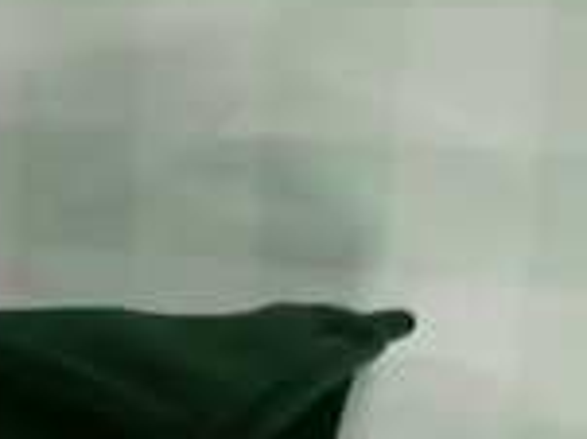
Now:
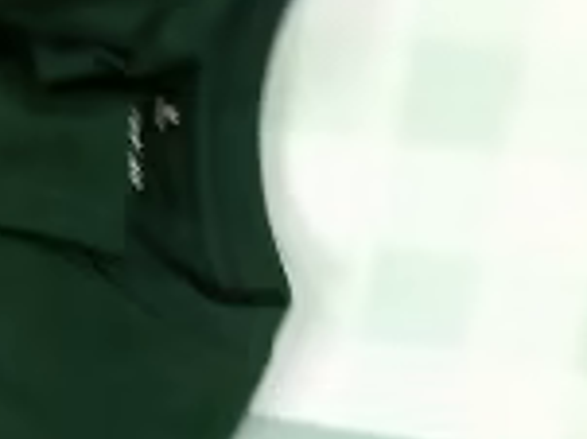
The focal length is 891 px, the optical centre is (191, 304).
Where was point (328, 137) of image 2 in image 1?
out of view
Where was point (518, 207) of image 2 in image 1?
out of view
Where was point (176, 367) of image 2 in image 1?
out of view
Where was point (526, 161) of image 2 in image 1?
out of view
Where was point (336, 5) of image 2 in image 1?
[421, 376]
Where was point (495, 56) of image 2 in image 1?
out of view
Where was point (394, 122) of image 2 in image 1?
out of view
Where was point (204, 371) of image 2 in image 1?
out of view
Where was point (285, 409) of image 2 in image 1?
out of view
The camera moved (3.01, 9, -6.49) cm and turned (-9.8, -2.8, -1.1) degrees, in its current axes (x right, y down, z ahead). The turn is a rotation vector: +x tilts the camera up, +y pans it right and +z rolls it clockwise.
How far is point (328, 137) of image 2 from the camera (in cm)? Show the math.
In image 1: out of view, so can't triangulate
Depth by eye: about 34.9 cm
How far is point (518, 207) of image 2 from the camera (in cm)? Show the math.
In image 1: out of view, so can't triangulate
Depth by eye: about 33.8 cm
